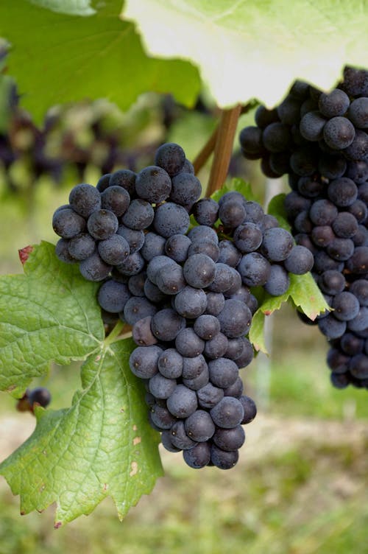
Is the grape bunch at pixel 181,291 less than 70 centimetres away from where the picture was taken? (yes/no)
Yes.

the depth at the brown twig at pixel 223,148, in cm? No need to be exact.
48 centimetres.

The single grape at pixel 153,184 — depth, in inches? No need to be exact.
16 inches.

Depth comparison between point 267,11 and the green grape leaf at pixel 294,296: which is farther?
The green grape leaf at pixel 294,296.

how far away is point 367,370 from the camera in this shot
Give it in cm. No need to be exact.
49 centimetres.

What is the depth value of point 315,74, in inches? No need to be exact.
14 inches.

